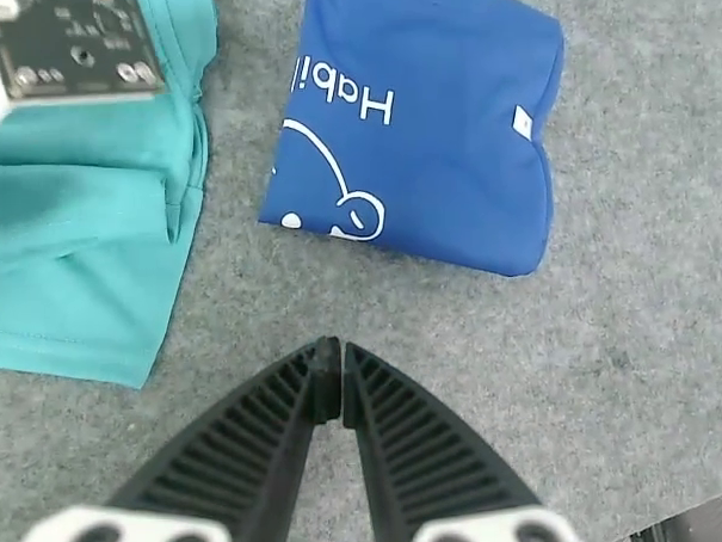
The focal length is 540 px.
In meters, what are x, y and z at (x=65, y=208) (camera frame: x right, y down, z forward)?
(-0.138, -0.029, 0.257)

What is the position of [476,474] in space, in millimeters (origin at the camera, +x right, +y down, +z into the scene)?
(19, 34, 89)

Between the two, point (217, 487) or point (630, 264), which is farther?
point (630, 264)

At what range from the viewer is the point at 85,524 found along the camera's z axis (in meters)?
0.072

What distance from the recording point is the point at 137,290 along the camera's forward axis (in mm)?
265

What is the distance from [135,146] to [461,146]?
168 millimetres

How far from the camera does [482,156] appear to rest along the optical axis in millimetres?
294

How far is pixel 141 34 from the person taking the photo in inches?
5.78

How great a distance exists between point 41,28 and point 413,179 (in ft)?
0.616

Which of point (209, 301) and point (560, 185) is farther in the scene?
point (560, 185)

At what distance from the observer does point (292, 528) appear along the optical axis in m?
0.273

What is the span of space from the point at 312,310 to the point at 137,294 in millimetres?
85

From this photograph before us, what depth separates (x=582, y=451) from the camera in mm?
322

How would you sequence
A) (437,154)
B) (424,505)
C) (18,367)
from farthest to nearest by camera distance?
(437,154) → (18,367) → (424,505)

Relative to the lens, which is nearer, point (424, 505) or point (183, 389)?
point (424, 505)

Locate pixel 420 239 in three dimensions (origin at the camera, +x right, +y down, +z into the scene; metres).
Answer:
(0.032, -0.017, 0.282)

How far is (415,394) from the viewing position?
0.367ft

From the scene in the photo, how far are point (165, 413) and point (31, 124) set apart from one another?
0.147m

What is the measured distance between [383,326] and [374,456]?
0.657 feet

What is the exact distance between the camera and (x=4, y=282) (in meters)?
0.251

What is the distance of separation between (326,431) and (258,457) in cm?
19.6

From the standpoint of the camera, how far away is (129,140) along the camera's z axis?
26.7cm

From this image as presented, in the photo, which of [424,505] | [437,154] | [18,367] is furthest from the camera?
[437,154]
